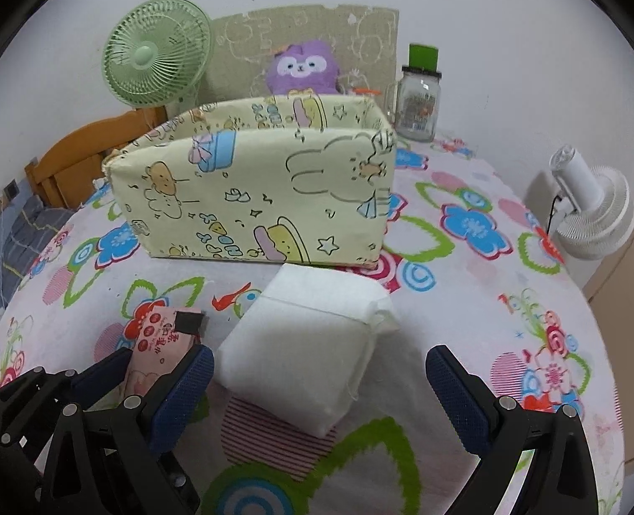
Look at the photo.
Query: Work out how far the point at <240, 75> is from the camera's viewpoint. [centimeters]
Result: 46.5 cm
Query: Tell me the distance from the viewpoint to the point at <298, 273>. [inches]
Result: 6.1 in
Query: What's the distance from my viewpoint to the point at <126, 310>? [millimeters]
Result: 158 mm
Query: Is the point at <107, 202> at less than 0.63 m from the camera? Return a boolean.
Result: true
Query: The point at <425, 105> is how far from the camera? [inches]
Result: 14.2 in
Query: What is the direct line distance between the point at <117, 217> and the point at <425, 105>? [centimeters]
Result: 50.2 cm
